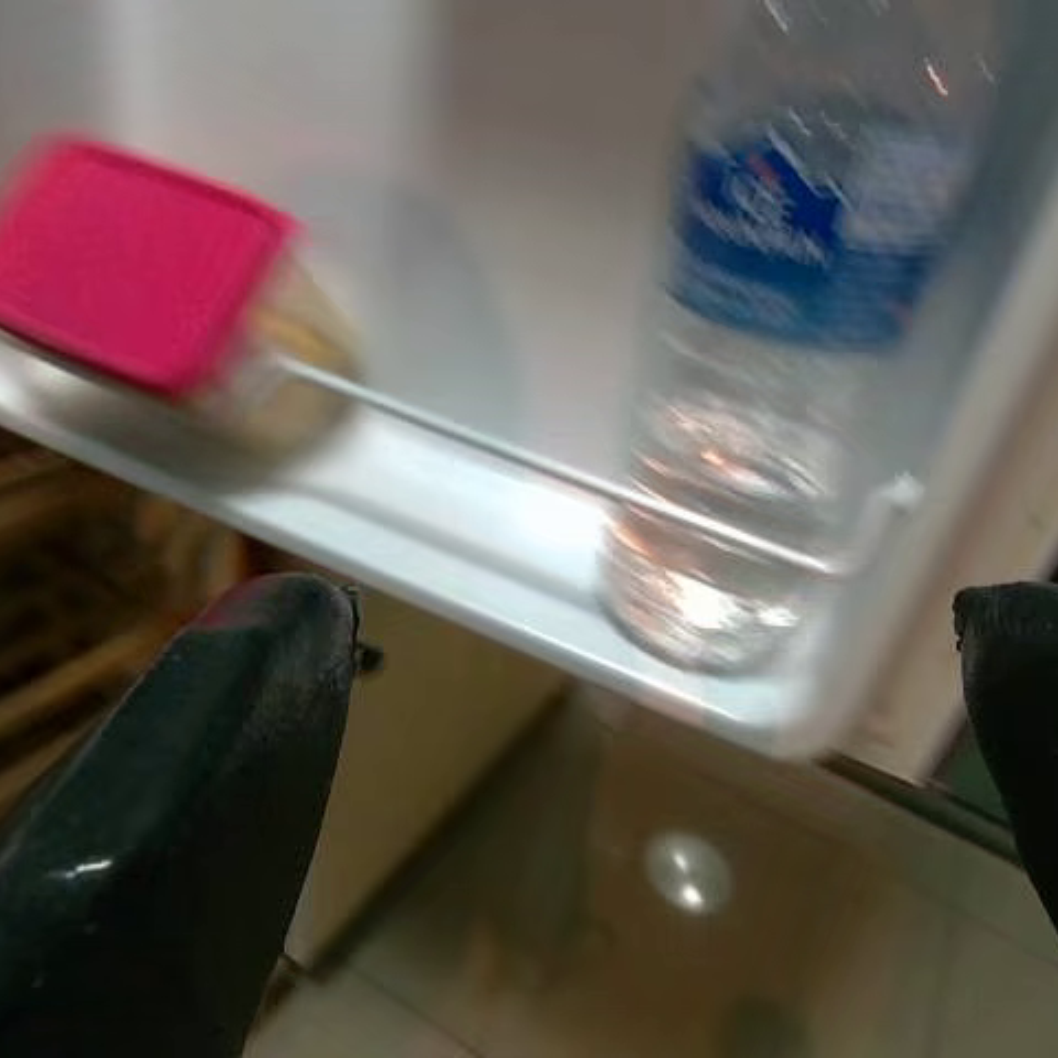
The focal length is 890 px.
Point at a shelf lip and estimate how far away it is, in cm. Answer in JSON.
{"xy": [499, 556], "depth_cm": 24.4}
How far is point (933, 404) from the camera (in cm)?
17.7
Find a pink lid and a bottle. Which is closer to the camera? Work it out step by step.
Pink lid: pixel (122, 263), depth ≈ 22.6 cm
Bottle: pixel (838, 120), depth ≈ 15.6 cm
Compare the depths: 15.6 < 22.6
Answer: bottle
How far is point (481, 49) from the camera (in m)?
0.225
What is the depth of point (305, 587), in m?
0.086
